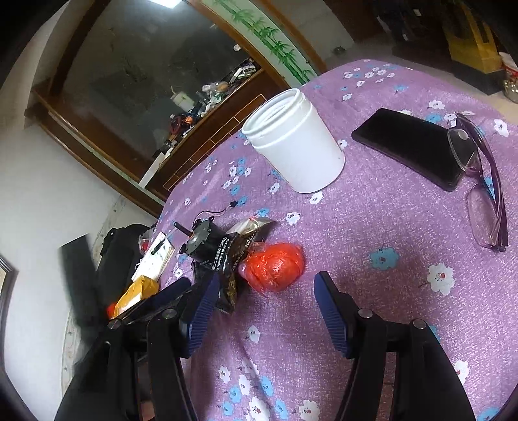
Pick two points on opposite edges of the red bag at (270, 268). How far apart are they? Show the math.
True size ≈ 6.1 cm
Endpoints: (249, 284), (300, 246)
Size in the image = √((300 − 249)² + (284 − 246)²) = 64 px
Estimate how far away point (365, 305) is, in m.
0.13
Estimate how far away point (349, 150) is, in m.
0.23
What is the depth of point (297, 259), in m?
0.18
